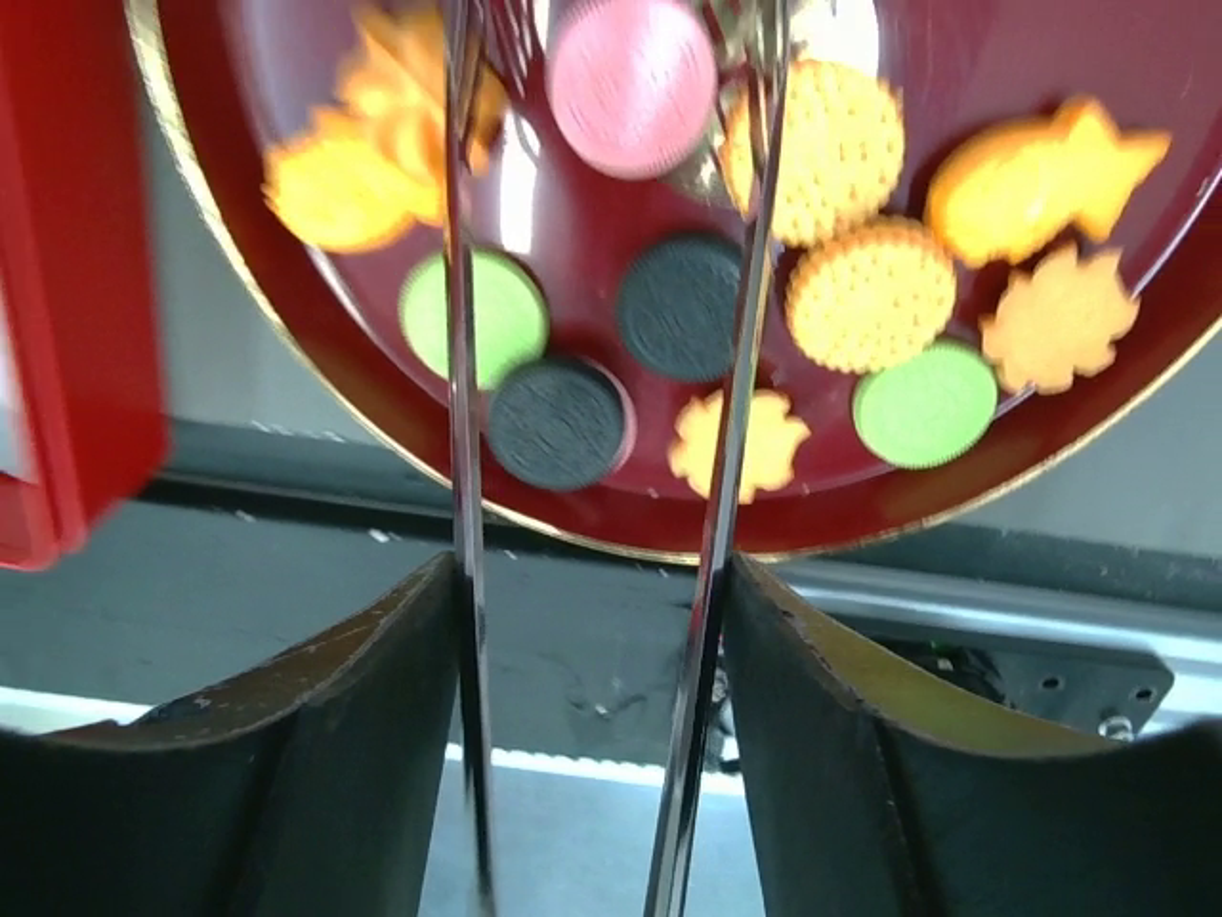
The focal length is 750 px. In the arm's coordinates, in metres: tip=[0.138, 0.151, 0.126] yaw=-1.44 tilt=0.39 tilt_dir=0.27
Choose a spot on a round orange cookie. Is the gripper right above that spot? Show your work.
Round orange cookie: at (842, 142)
Where the gripper would land: (613, 383)
Offset right in the picture ≈ 0.061 m
Offset up in the picture ≈ 0.072 m
Picture right, in the arm's axes = (cos(yaw), sin(yaw)) = (cos(-1.44), sin(-1.44)) = (0.130, -0.991)
Picture up, in the arm's axes = (-sin(yaw), cos(yaw)) = (0.991, 0.130)
Move = offset right × picture right + offset up × picture up = 0.061 × (0.130, -0.991) + 0.072 × (0.991, 0.130) = (0.079, -0.051) m
New position = tip + move = (0.138, 0.151) + (0.079, -0.051) = (0.217, 0.100) m
Distance to move = √(0.079² + (-0.051)²) = 0.094 m
Lined up (within 0.02 m)? 0.094 ≥ 0.02, so no
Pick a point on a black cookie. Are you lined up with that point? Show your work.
Black cookie: at (680, 287)
Where the gripper would land: (613, 383)
Offset right in the picture ≈ 0.020 m
Offset up in the picture ≈ 0.031 m
Picture right, in the arm's axes = (cos(yaw), sin(yaw)) = (cos(-1.44), sin(-1.44)) = (0.130, -0.991)
Picture up, in the arm's axes = (-sin(yaw), cos(yaw)) = (0.991, 0.130)
Move = offset right × picture right + offset up × picture up = 0.020 × (0.130, -0.991) + 0.031 × (0.991, 0.130) = (0.033, -0.016) m
New position = tip + move = (0.138, 0.151) + (0.033, -0.016) = (0.171, 0.135) m
Distance to move = √(0.033² + (-0.016)²) = 0.037 m
Lined up (within 0.02 m)? 0.037 ≥ 0.02, so no
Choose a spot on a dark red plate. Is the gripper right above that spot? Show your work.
Dark red plate: at (235, 67)
Where the gripper would land: (613, 383)
Offset right in the picture ≈ -0.105 m
Offset up in the picture ≈ 0.088 m
Picture right, in the arm's axes = (cos(yaw), sin(yaw)) = (cos(-1.44), sin(-1.44)) = (0.130, -0.991)
Picture up, in the arm's axes = (-sin(yaw), cos(yaw)) = (0.991, 0.130)
Move = offset right × picture right + offset up × picture up = -0.105 × (0.130, -0.991) + 0.088 × (0.991, 0.130) = (0.074, 0.115) m
New position = tip + move = (0.138, 0.151) + (0.074, 0.115) = (0.212, 0.266) m
Distance to move = √(0.074² + 0.115²) = 0.137 m
Lined up (within 0.02 m)? 0.137 ≥ 0.02, so no
